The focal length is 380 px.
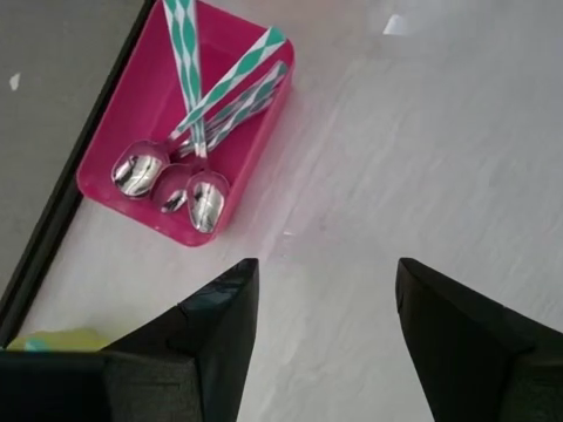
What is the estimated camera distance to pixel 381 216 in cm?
35.3

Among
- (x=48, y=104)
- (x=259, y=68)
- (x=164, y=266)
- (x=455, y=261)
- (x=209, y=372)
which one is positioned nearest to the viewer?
(x=209, y=372)

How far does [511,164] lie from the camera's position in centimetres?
34.1

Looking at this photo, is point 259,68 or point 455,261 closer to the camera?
point 259,68

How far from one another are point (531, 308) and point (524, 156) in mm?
139

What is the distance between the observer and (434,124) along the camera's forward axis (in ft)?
1.150

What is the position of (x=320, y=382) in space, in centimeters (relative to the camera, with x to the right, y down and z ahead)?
(3.7, 16.2, 35.4)

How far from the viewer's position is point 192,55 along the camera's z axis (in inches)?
12.22

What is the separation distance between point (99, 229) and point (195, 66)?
191 mm

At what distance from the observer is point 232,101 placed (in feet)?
1.096

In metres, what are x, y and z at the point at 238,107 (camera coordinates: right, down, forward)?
(-0.036, -0.088, 0.325)

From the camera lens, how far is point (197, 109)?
1.041ft

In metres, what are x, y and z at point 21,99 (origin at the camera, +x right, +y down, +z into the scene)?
(-0.816, -0.352, 1.206)

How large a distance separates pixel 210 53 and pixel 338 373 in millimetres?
319

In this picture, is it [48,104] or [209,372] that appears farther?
[48,104]

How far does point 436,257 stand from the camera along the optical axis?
34.6cm

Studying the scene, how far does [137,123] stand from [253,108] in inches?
4.41

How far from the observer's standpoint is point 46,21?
1.210m

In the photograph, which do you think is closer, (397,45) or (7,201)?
(397,45)

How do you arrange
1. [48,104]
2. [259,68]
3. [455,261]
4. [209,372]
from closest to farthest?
[209,372], [259,68], [455,261], [48,104]

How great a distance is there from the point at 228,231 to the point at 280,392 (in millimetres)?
161

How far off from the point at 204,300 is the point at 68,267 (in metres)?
0.369

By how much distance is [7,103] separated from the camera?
1.212 meters
